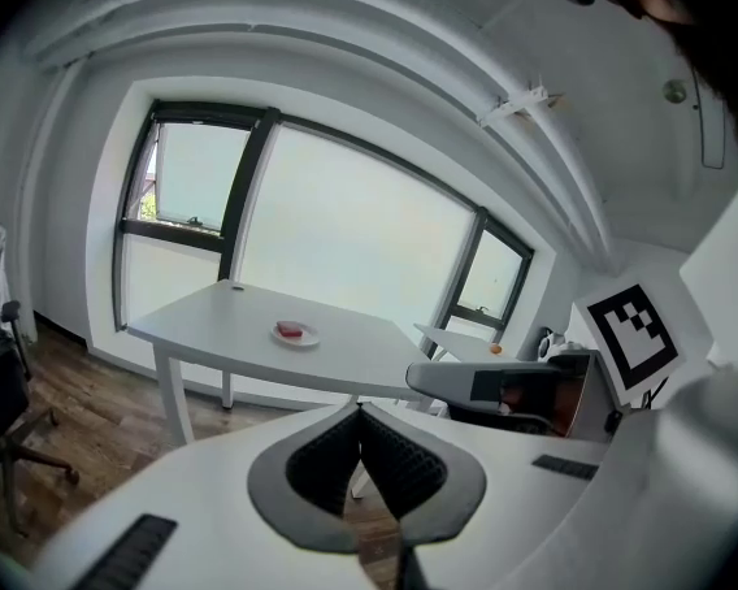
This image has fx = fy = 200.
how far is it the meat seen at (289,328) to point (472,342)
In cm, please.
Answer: 124.9cm
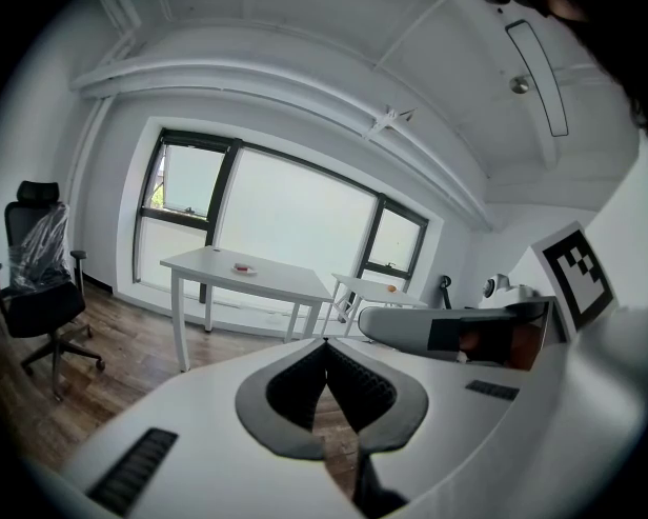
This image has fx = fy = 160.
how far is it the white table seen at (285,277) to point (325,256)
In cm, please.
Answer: 89.4cm
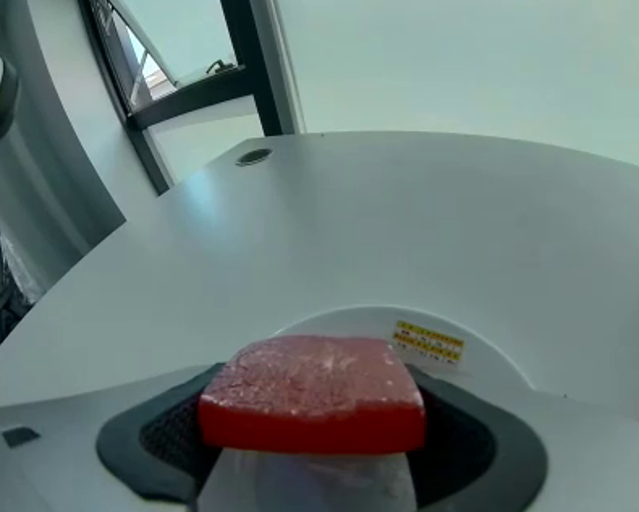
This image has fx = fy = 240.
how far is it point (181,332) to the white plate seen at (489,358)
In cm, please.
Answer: 18.1cm
